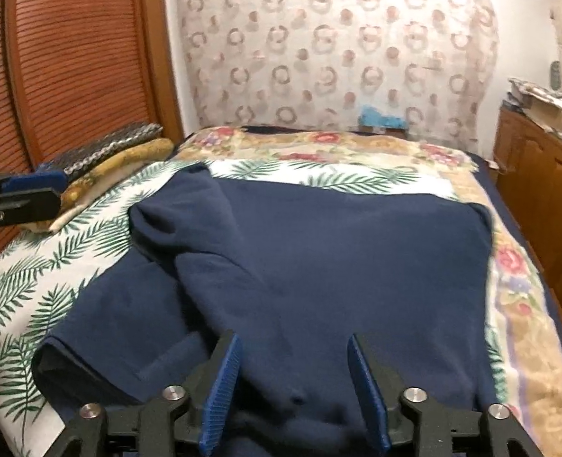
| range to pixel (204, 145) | 1.4 meters |
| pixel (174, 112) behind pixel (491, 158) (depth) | 0.4 meters |
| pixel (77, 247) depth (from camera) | 0.3 meters |
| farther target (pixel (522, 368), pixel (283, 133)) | pixel (283, 133) |
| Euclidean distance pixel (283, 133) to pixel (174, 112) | 1.2 meters |
